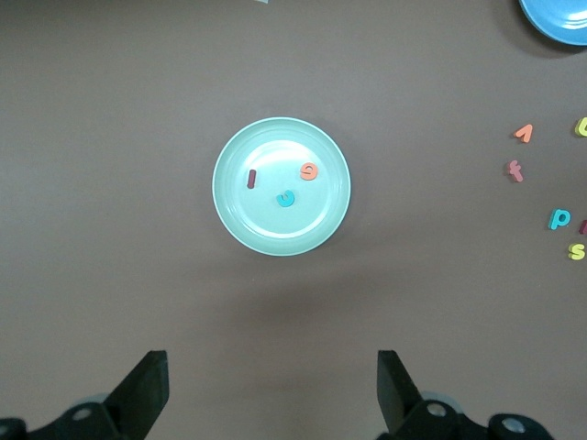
[request] what is distance of point <283, 62> to the camera
A rough figure will do.
[reply] 0.50 m
[request] Camera-to-point <268, 154> range? A rough figure will do.
[reply] 0.52 m
[request] which of point <139, 397> and point <27, 277> does the camera see from farther away
[reply] point <27, 277>
[request] How far from point <207, 408> is point <139, 397>? A rough figure will do.
[reply] 0.53 m
[request] How far is point <207, 408> from where the picture was taken? A rough figure will do.
[reply] 0.58 m
[request] What is the distance between the camera and point <404, 379>? A rough figure will do.
[reply] 0.12 m
[request] how far between point <268, 154> and point <400, 250>
A rough figure will do.
[reply] 0.25 m
